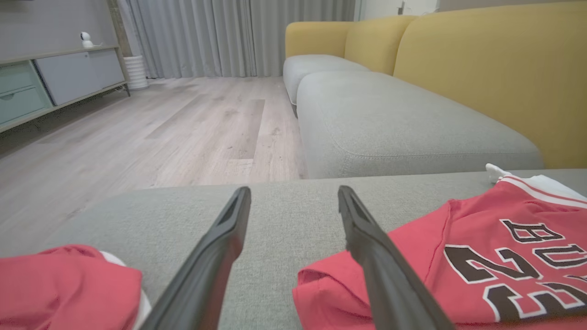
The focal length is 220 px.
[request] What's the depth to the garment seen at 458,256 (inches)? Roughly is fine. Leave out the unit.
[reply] 8
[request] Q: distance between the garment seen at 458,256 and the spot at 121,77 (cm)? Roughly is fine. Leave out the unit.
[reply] 295
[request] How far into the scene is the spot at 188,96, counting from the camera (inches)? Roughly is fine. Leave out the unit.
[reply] 91
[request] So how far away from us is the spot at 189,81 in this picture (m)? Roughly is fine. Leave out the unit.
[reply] 3.01
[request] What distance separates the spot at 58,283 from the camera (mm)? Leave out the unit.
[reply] 162
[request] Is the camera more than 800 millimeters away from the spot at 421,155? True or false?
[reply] False.
